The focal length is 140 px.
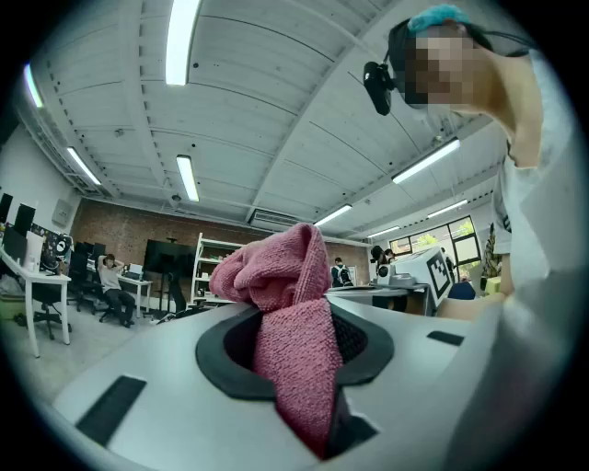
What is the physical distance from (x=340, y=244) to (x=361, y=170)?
353.2 cm

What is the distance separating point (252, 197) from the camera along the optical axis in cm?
305.7

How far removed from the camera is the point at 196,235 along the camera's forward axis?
316.9 cm

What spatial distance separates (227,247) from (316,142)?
9.629 ft

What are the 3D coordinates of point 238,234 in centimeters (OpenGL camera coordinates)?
(-154.4, -2.8, -374.8)

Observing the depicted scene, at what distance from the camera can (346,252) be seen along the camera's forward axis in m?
5.305

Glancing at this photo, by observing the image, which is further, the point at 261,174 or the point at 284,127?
the point at 261,174

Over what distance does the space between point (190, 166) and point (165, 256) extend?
217.5cm

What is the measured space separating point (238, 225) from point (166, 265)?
2.081 m

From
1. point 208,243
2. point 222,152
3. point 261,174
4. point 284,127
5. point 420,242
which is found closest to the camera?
point 284,127

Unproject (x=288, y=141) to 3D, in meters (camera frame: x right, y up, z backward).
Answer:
(-0.067, 1.168, -1.573)

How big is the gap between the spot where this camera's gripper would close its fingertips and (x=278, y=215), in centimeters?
349.2

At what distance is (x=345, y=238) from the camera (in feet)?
16.743

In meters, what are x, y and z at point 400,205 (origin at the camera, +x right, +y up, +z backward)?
(2.872, 0.741, -3.160)

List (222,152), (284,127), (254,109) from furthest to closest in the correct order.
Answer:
(222,152) → (284,127) → (254,109)

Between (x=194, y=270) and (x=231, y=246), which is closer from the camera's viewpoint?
(x=194, y=270)

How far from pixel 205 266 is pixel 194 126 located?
9.411 ft

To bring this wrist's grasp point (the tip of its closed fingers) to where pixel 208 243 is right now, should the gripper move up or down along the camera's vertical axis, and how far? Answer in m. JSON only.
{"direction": "down", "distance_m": 0.182}

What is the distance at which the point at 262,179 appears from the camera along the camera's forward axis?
8.162 ft

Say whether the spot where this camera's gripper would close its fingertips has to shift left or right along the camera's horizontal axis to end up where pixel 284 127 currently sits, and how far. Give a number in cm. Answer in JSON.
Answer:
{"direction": "left", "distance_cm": 12.1}

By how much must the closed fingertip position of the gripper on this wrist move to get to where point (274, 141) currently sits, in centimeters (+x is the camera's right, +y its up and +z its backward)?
(-27.0, 132.0, -158.8)

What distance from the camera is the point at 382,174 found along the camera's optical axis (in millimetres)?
2201

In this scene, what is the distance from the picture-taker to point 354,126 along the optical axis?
56.04 inches

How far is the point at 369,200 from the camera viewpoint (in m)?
3.031

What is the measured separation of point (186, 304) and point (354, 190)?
3846 mm

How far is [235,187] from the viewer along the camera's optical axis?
267.9 centimetres

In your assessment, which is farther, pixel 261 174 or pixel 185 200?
pixel 185 200
